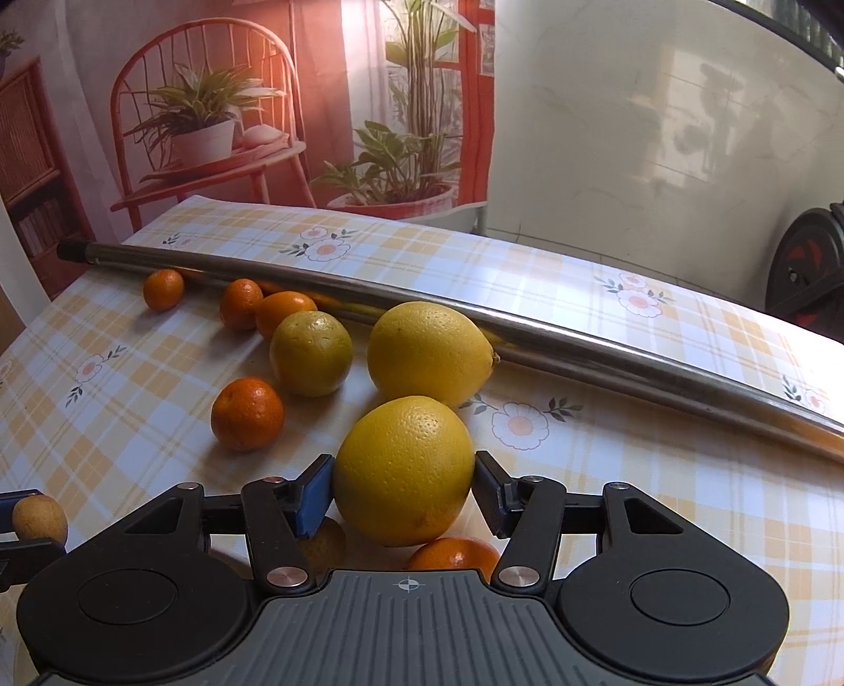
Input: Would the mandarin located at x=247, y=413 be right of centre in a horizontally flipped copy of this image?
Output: Yes.
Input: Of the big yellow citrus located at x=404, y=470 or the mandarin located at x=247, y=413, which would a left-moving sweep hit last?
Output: The mandarin.
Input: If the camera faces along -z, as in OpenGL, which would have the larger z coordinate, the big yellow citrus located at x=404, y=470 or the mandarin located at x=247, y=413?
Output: The big yellow citrus.
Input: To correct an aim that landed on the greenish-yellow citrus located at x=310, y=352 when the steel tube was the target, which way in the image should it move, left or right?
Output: Right.
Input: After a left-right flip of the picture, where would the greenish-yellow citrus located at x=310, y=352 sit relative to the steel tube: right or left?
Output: Right.
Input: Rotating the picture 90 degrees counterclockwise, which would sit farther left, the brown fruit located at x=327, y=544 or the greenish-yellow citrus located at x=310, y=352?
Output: The greenish-yellow citrus.
